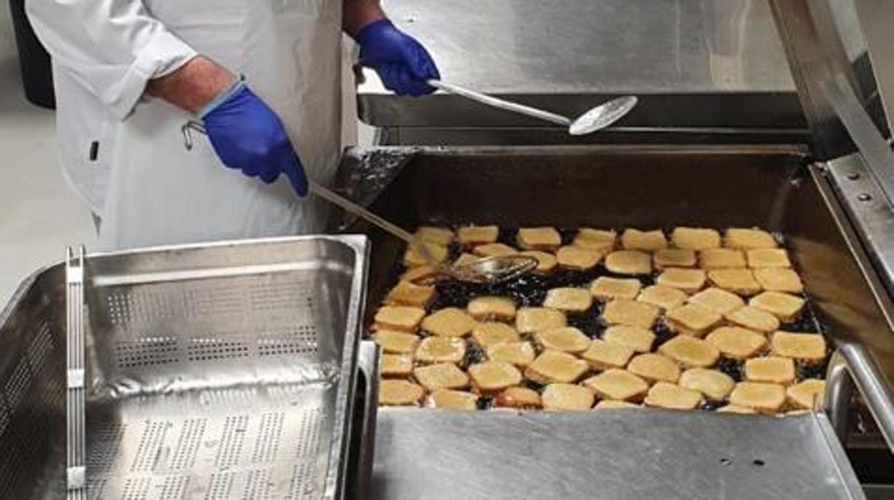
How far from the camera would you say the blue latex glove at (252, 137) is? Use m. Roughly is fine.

2.4 meters

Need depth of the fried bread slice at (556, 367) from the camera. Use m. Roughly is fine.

2.5 meters

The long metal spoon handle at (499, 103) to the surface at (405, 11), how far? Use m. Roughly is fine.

0.8 meters

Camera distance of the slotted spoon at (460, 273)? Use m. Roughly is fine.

2.7 meters

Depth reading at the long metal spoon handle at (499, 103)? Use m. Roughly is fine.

2.8 meters

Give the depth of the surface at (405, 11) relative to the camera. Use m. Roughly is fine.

3.5 meters

